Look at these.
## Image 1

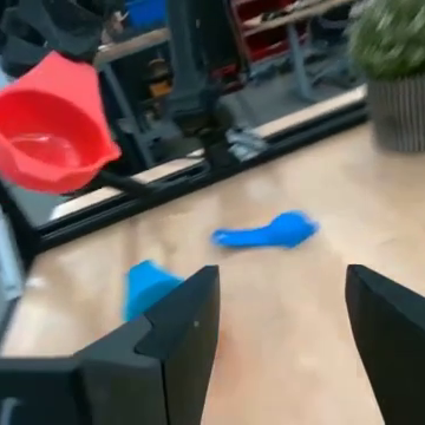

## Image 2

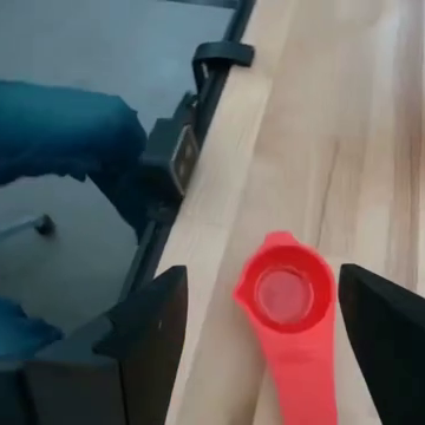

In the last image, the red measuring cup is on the right.
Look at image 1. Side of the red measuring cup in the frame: left.
